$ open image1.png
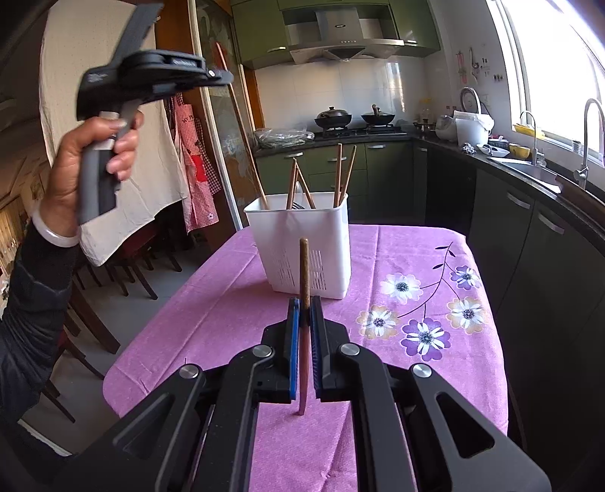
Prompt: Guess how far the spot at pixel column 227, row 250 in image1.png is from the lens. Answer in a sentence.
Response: The camera sees the spot at pixel column 227, row 250 in image1.png at a depth of 571 mm.

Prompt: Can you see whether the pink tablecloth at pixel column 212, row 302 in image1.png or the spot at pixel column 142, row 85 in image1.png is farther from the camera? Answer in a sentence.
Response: Checking the pink tablecloth at pixel column 212, row 302 in image1.png against the spot at pixel column 142, row 85 in image1.png, the farther from the camera turns out to be the pink tablecloth at pixel column 212, row 302 in image1.png.

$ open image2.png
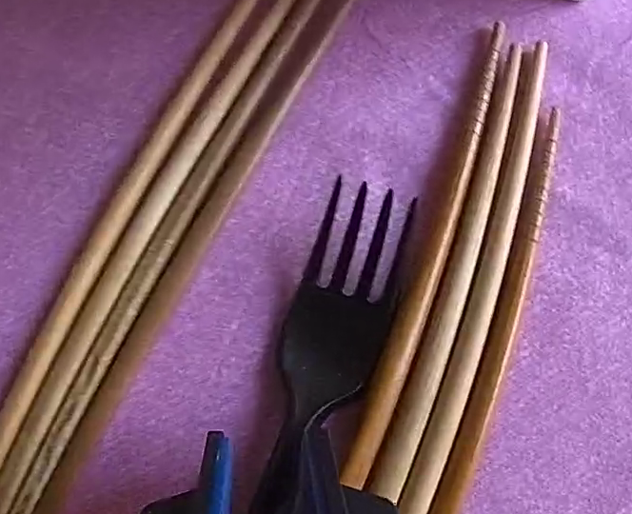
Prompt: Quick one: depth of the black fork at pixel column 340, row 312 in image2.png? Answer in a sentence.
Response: The depth of the black fork at pixel column 340, row 312 in image2.png is 145 mm.

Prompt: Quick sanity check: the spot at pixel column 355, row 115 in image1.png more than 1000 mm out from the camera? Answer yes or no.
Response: yes

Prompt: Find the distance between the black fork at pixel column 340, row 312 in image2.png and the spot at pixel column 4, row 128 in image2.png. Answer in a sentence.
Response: As the crow flies, the black fork at pixel column 340, row 312 in image2.png to the spot at pixel column 4, row 128 in image2.png is 129 mm.

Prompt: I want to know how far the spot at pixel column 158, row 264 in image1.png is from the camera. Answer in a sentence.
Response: Looking through the camera, the spot at pixel column 158, row 264 in image1.png is about 2118 mm away.

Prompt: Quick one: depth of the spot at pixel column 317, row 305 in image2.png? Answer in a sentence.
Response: The spot at pixel column 317, row 305 in image2.png has a depth from the camera of 146 mm.

